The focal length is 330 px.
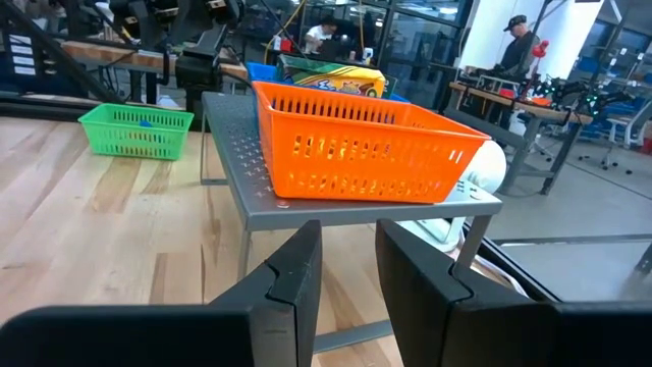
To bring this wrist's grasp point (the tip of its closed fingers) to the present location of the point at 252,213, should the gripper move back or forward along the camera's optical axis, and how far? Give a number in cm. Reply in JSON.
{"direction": "forward", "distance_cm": 8.3}

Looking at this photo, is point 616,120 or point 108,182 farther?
point 616,120

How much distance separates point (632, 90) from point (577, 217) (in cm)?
237.8

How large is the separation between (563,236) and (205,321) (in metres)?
3.198

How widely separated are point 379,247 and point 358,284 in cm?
27.3

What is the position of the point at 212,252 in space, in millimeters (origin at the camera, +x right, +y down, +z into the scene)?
(-123, 77, 364)

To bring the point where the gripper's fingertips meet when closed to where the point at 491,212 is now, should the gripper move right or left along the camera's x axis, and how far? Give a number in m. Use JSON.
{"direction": "right", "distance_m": 0.131}

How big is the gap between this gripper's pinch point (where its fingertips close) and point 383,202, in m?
0.136

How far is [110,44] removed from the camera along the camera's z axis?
1576 millimetres

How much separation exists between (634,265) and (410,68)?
135.44 inches

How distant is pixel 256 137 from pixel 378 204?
0.144 meters

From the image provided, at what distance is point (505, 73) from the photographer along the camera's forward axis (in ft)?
11.392

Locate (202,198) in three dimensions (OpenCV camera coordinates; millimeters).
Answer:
(-170, 23, 461)

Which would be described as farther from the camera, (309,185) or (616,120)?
(616,120)

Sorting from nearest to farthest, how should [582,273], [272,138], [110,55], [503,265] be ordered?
[272,138] < [503,265] < [110,55] < [582,273]

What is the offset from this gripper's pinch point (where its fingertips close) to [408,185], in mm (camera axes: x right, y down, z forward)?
(49, -16, 127)

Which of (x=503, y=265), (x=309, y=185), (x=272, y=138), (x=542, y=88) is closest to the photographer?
(x=272, y=138)

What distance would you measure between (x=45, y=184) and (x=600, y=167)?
618.1 cm

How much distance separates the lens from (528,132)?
3.075m

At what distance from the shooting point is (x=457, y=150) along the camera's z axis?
0.230 m

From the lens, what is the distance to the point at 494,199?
28.7 centimetres

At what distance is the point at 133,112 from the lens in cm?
60.1

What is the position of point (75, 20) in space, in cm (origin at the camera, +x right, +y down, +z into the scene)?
(-130.0, -84.1, 171.9)

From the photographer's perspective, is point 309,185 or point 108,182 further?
point 108,182

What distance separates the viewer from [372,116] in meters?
0.308

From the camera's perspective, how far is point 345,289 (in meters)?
0.351

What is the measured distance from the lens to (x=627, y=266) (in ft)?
7.681
